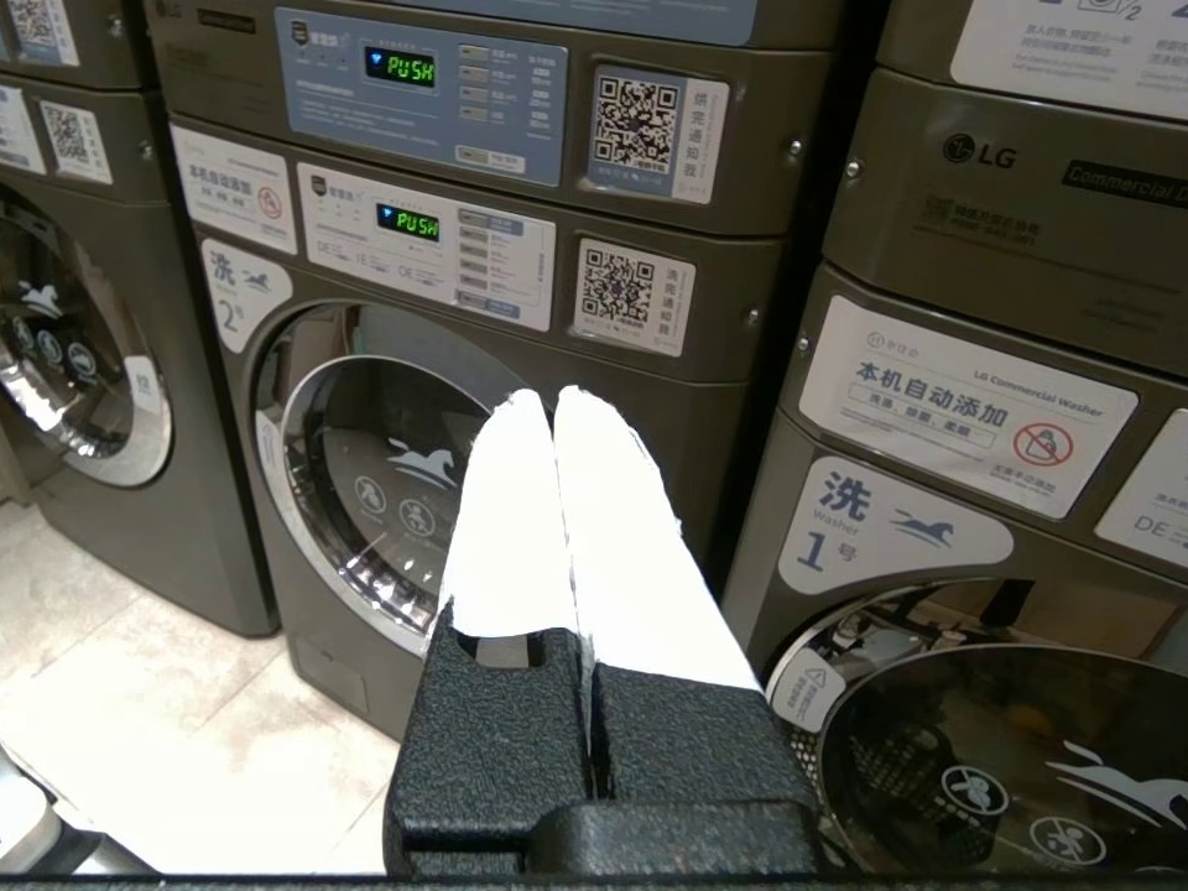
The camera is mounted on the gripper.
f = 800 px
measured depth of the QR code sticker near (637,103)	58.3 centimeters
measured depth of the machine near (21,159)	104.1 centimeters
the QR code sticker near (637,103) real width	6.1 centimeters
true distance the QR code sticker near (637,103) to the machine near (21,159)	86.6 centimeters
